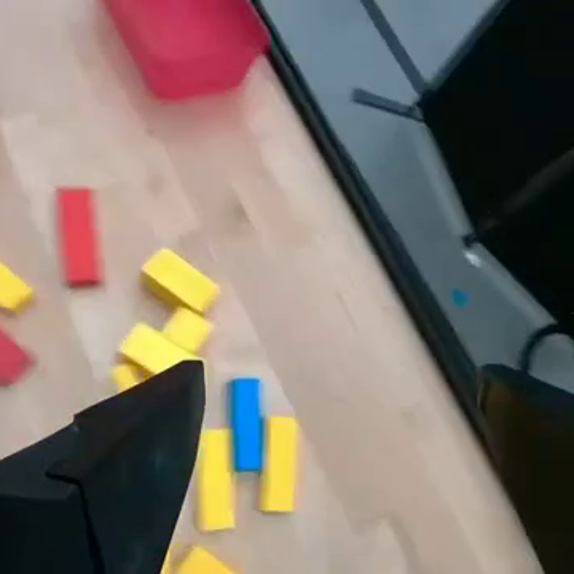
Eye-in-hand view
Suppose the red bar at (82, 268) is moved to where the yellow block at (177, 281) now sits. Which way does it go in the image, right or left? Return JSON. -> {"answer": "right"}
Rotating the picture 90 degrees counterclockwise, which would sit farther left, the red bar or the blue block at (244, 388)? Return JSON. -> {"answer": "the red bar"}
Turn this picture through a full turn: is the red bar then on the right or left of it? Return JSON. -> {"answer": "left"}
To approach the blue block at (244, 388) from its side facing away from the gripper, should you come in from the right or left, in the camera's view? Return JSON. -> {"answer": "left"}
